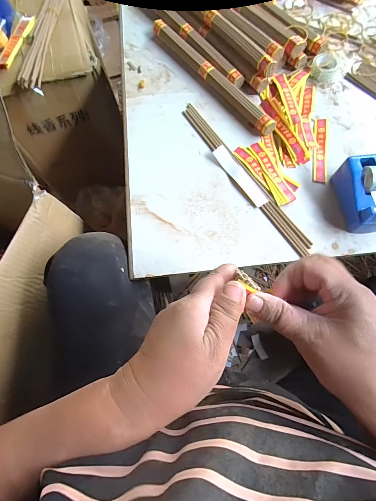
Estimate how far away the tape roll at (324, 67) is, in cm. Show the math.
Opposite edges: (325, 52), (324, 83)
Real size: about 5.5 cm
Size in pixels = sqrt((325 - 324)^2 + (83 - 52)^2) = 31 px
Focal length: about 290 px
Distance = focal length * real size / size in pixels = 290 * 5.5 / 31 = 51.5 cm
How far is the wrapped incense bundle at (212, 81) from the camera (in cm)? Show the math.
Opposite edges: (153, 24), (272, 132)
Real size: about 28.4 cm
Size in pixels = sqrt((272 - 153)^2 + (132 - 24)^2) = 161 px
Distance = focal length * real size / size in pixels = 290 * 28.4 / 161 = 51.2 cm
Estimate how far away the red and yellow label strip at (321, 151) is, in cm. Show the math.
Opposite edges: (321, 119), (319, 183)
Real size: about 10.3 cm
Size in pixels = sqrt((321 - 319)^2 + (183 - 119)^2) = 64 px
Distance = focal length * real size / size in pixels = 290 * 10.3 / 64 = 46.7 cm
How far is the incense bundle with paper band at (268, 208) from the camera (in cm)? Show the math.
Opposite edges: (184, 109), (309, 254)
Real size: about 29.8 cm
Size in pixels = sqrt((309 - 184)^2 + (254 - 109)^2) = 191 px
Distance = focal length * real size / size in pixels = 290 * 29.8 / 191 = 45.2 cm
